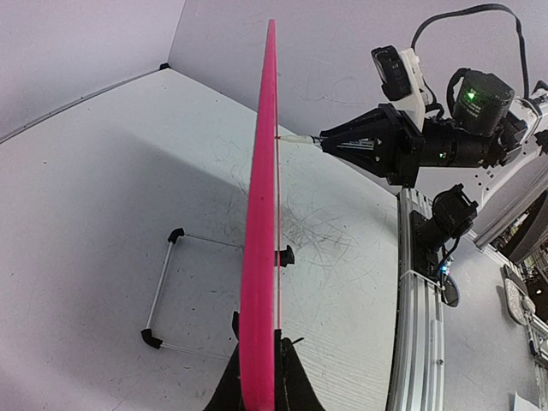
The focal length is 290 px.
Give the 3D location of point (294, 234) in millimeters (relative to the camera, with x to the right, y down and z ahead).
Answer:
(44, 54, 467)

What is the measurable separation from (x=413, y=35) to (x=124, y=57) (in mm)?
653

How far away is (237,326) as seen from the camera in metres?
0.319

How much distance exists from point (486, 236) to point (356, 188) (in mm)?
472

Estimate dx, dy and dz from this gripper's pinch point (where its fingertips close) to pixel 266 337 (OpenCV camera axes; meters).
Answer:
(0.000, -0.025, -0.042)

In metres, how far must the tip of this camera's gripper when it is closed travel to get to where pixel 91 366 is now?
0.246

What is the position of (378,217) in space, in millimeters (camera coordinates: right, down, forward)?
(241, 38, 599)

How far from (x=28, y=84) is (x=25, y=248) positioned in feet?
0.996

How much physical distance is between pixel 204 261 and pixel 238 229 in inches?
3.18

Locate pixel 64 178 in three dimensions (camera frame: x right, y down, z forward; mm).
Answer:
(-298, -32, 358)

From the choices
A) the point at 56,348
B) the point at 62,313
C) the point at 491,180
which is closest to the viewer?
the point at 56,348

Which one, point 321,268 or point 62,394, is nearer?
point 62,394

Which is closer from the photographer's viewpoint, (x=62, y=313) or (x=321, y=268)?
(x=62, y=313)

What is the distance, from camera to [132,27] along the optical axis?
0.526 meters

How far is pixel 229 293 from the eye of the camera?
0.351 metres

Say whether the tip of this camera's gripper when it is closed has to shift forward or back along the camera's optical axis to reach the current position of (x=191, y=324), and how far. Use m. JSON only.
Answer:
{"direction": "forward", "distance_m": 0.209}

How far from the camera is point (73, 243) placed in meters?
0.303

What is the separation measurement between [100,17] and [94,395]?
1.995 feet

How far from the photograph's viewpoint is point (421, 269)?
50.8 centimetres

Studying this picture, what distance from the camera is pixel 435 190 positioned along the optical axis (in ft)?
2.301

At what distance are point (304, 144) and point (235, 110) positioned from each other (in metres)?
0.185

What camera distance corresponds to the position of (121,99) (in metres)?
0.542

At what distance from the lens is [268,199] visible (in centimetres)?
7.1

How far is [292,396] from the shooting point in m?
0.061

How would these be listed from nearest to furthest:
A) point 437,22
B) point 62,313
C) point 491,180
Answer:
point 62,313 < point 491,180 < point 437,22

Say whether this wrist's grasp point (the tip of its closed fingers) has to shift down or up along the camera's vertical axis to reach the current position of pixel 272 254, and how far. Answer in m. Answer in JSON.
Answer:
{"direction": "up", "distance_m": 0.040}

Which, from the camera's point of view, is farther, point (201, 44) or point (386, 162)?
point (201, 44)
